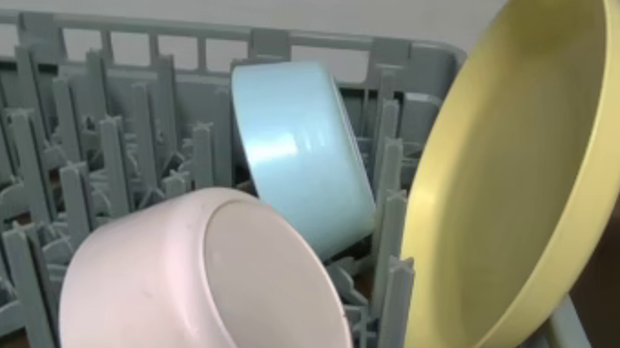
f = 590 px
The Euclidean distance from the surface at <303, 19> to the surface at <427, 155> measures 0.28 m.
From the lens, the surface at <13, 330> is about 0.31 m away.
From the camera's viewpoint, the closer of the surface at <106, 347> and the surface at <540, 22> is the surface at <106, 347>.
The surface at <427, 155> lies at roughly 0.36 m from the camera.
Comparing how far the surface at <303, 19> and the surface at <356, 347> are from the camera, the nearer is the surface at <356, 347>.
The surface at <527, 197> appears at a camera distance of 0.28 m.
